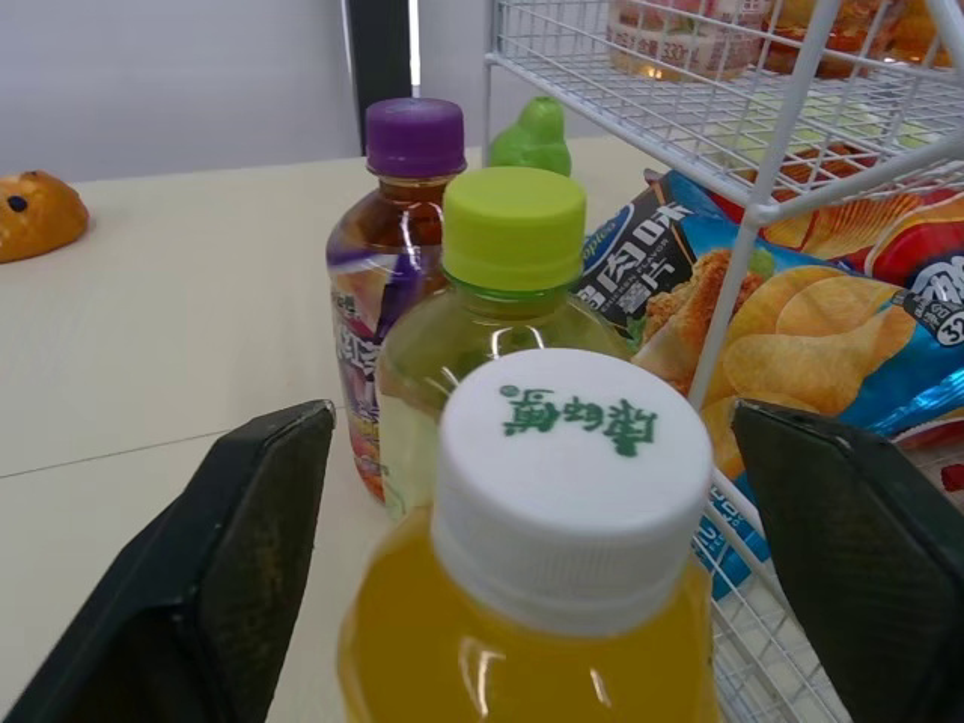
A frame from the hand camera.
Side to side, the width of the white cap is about 2.9 cm.
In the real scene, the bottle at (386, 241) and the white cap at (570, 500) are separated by 13.7 cm, point to point.
